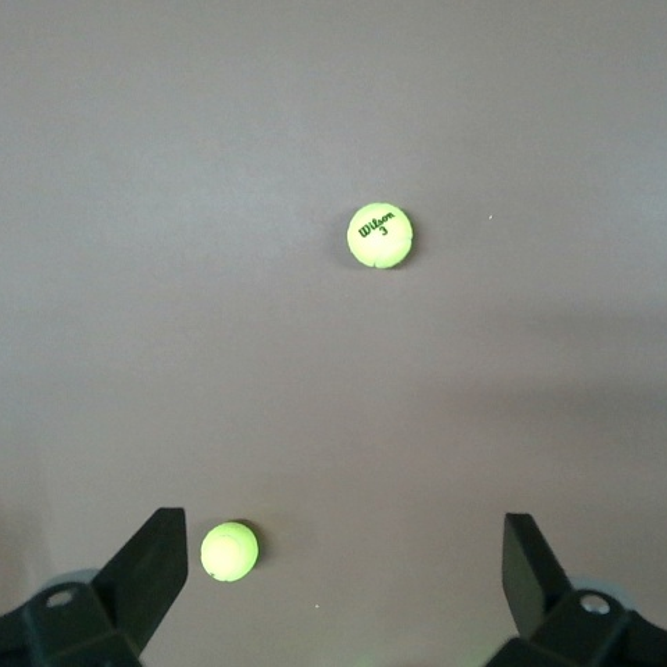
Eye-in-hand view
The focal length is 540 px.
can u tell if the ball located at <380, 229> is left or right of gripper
Right, no doubt.

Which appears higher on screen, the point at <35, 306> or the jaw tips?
In the picture, the point at <35, 306> appears higher than the jaw tips.

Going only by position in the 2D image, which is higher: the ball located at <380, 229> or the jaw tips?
The ball located at <380, 229> is higher in the 2D image.

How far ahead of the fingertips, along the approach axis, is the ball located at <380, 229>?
15.9 in from the fingertips.

